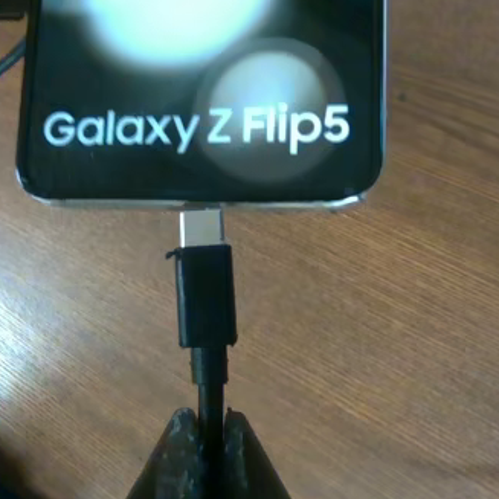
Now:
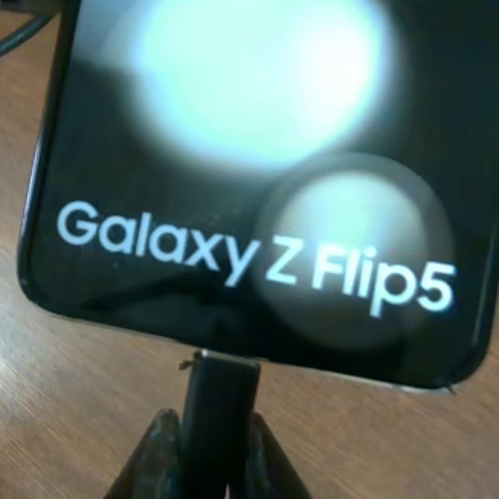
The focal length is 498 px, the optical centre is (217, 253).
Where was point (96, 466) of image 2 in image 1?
[123, 412]
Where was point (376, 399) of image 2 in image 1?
[370, 327]
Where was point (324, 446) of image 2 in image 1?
[325, 375]
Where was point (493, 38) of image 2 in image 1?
out of view
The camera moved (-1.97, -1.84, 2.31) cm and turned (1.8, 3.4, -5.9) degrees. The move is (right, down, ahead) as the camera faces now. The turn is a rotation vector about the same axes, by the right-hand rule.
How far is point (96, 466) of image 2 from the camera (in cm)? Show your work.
Same point in image 1: (123, 412)
Lens distortion: small
Without the rotation = (123, 412) rotated by (-1.8, -3.4, 5.9) degrees = (74, 419)
Parallax in y = 419 - 466 = -47 px
Pixels from centre = 419 - 253 = 166 px
Depth = (focal length * move down - pixels from centre * move ahead) / parallax = (498 * (-1.84) - 166 * 2.31) / (-47) = (-916.32 - 383.46) / (-47) = -1299.78 / (-47) = 27.7 cm
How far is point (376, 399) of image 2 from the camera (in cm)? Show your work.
Same point in image 1: (370, 327)
Lens distortion: small
Without the rotation = (370, 327) rotated by (-1.8, -3.4, 5.9) degrees = (330, 355)
Parallax in x = 330 - 376 = -46 px
Pixels from centre = 330 - 217 = 113 px
Depth = (focal length * move right - pixels from centre * move ahead) / parallax = (498 * (-1.97) - 113 * 2.31) / (-46) = (-981.06 - 261.03) / (-46) = -1242.09 / (-46) = 27.0 cm
